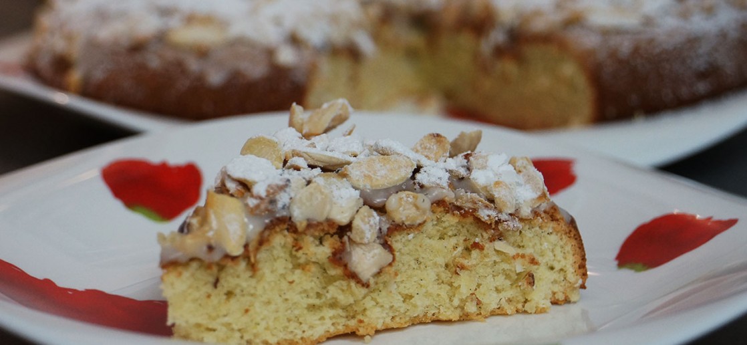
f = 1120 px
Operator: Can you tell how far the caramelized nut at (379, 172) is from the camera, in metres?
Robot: 0.299
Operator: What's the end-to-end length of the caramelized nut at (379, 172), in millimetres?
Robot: 19
